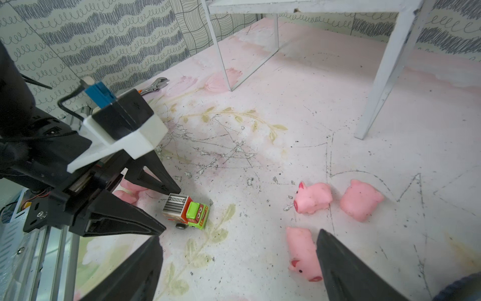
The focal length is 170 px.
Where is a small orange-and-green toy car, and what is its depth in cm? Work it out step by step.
Pixel: (186, 211)
Edge pixels: (165, 204), (205, 222)
Apparent span = sqrt((205 - 165)**2 + (222 - 204)**2) = 44 px
Physical span ~ 5.7 cm
Distance from the camera = focal length * physical span / apparent span = 170 * 5.7 / 44 = 22.0 cm
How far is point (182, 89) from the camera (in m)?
0.48
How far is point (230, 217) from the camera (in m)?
0.23
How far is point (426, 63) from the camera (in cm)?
31.8
